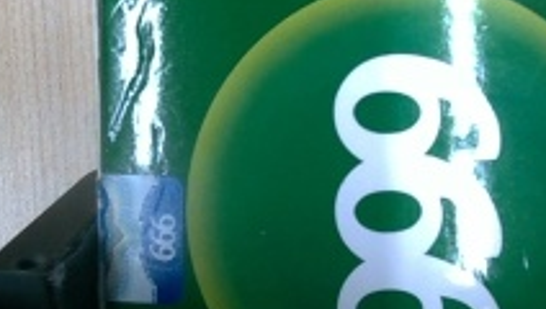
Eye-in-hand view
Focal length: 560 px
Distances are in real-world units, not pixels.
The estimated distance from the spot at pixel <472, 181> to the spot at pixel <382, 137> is 1 cm.
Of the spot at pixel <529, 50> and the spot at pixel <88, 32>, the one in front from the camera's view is the spot at pixel <529, 50>.
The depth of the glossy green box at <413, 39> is 6 cm.
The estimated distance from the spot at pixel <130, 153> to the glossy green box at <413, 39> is 3 cm.
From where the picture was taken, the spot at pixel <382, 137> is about 6 cm away.
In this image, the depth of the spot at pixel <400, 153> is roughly 6 cm.
